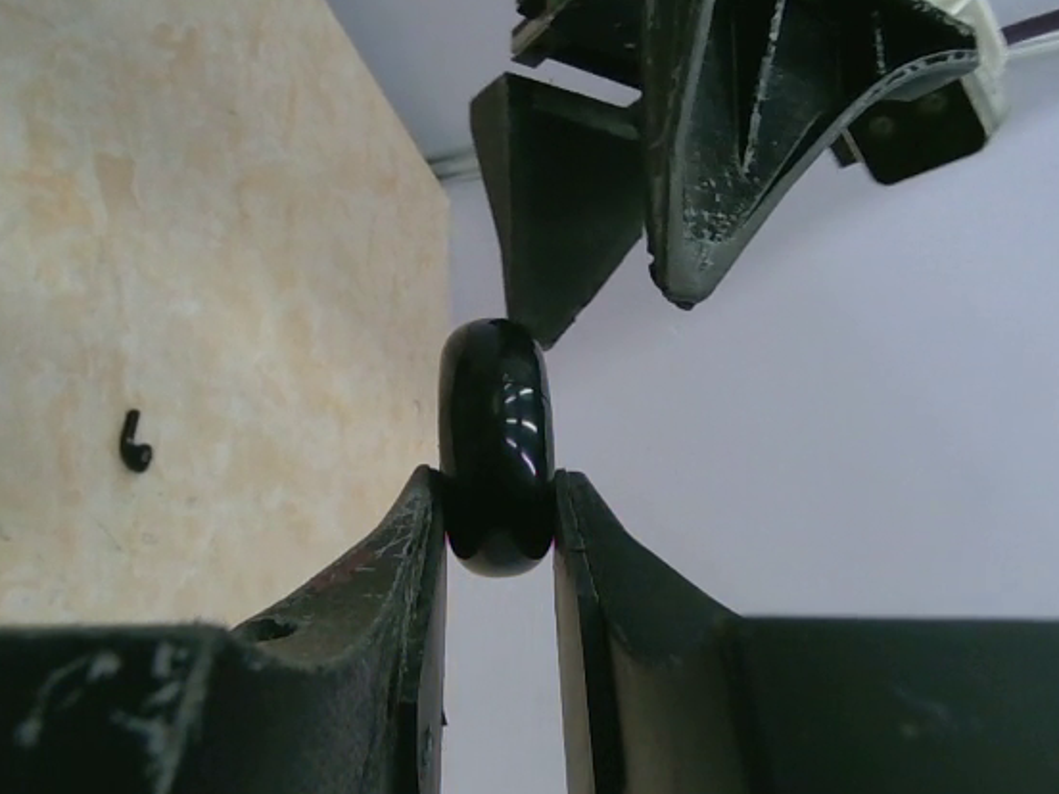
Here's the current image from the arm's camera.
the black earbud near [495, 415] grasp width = 19 mm
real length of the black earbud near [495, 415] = 46 mm
